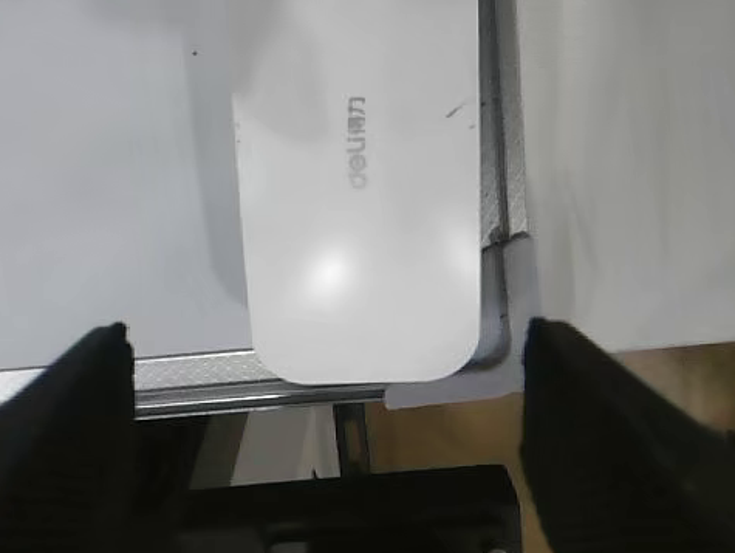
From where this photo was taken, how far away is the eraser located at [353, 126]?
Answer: Approximately 7.7 in.
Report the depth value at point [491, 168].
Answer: Approximately 9.0 in.
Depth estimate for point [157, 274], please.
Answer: Approximately 9.4 in.
